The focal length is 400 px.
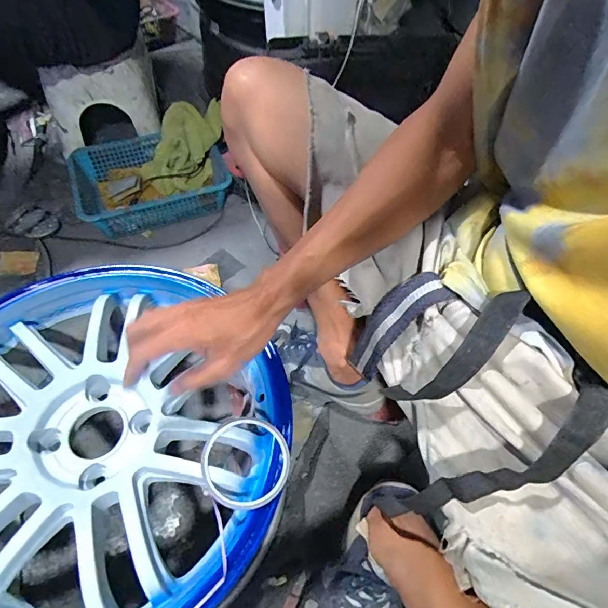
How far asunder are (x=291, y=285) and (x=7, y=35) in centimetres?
55.7

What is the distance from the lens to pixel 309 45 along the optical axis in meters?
0.621

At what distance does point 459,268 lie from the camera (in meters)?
0.365

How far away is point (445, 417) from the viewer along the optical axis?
360mm

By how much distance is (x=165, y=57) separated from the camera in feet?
3.667

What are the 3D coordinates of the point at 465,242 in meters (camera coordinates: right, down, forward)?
(0.160, -0.060, 0.398)

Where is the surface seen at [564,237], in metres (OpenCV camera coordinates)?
(0.170, -0.043, 0.264)

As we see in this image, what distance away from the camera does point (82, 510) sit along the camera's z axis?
381 mm

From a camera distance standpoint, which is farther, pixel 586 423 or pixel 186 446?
pixel 186 446

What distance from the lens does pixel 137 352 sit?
1.205 ft

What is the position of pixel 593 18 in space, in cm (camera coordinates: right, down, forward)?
(15.6, -15.3, 21.9)

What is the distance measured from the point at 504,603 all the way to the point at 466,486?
0.076m

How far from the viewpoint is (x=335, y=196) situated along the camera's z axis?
1.478ft

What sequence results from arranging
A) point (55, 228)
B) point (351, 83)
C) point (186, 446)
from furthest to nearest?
point (55, 228) → point (351, 83) → point (186, 446)

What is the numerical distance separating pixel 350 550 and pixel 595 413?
32.4 centimetres

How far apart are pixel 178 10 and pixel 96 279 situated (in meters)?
1.039

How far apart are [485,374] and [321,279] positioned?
0.164 metres

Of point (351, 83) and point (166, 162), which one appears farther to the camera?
point (166, 162)

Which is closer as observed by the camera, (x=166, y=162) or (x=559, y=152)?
(x=559, y=152)

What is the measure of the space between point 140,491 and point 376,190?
1.253 feet

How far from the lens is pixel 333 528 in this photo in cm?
55.0

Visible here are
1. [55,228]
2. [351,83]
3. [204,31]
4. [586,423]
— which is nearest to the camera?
[586,423]

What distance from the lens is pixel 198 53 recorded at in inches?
46.24
